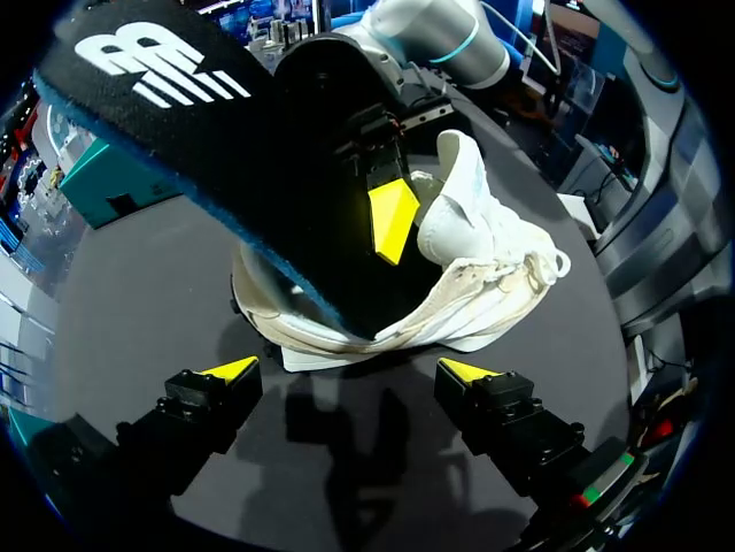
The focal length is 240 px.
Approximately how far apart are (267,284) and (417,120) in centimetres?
13.9

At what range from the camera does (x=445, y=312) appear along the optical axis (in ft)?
0.435

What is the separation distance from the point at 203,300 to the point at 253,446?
0.150 metres

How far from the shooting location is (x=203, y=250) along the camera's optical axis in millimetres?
242

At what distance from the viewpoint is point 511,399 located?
0.062 metres

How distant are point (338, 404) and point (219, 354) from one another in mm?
116

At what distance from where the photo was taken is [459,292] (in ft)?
0.412

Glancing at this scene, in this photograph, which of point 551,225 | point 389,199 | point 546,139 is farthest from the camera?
point 546,139

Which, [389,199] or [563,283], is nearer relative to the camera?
[389,199]

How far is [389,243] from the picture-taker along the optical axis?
11.6cm

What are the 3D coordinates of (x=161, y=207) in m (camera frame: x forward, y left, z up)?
(0.280, 0.311, 0.105)

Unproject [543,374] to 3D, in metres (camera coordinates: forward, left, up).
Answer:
(0.179, -0.190, -0.103)

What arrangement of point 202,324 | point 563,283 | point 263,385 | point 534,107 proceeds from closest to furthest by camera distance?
point 263,385, point 202,324, point 563,283, point 534,107

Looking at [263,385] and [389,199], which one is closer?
[389,199]

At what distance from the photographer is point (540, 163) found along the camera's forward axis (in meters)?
1.714

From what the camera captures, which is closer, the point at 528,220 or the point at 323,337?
the point at 323,337

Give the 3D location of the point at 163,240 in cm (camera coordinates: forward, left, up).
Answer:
(24.9, 26.3, 4.5)

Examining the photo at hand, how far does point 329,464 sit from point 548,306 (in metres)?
0.275

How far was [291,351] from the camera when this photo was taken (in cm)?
16.8

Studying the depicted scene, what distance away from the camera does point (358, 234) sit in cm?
11.0

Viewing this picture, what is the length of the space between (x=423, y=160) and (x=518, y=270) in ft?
0.764

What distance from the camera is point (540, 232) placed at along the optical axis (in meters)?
0.179
